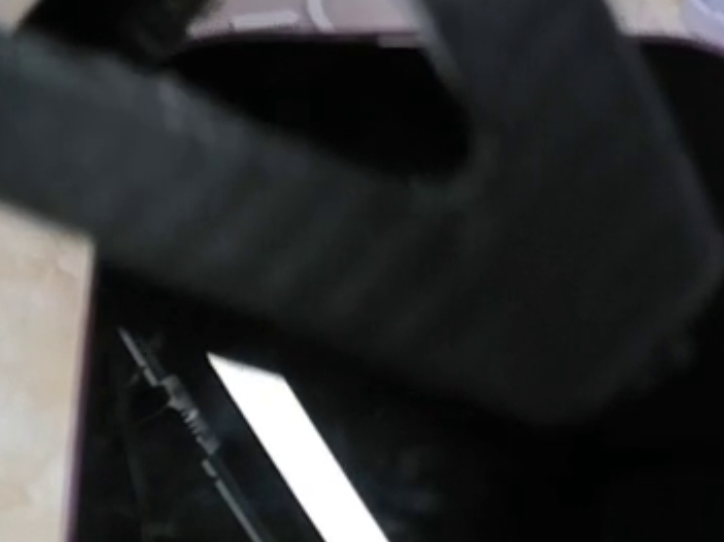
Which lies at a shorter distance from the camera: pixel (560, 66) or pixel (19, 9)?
Pixel (560, 66)
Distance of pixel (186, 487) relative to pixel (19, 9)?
Roughly 24.8 centimetres
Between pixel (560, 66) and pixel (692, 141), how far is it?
Roughly 4.5 centimetres
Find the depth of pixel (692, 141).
Roughly 10.1 centimetres
